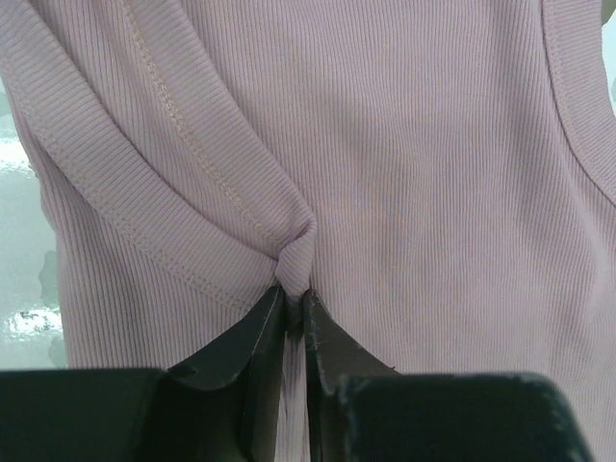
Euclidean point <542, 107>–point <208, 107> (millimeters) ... 137
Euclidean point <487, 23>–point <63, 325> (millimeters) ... 196
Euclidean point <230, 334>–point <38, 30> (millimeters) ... 106
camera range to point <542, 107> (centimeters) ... 15.8
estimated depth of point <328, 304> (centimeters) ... 15.0
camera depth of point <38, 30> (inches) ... 4.3
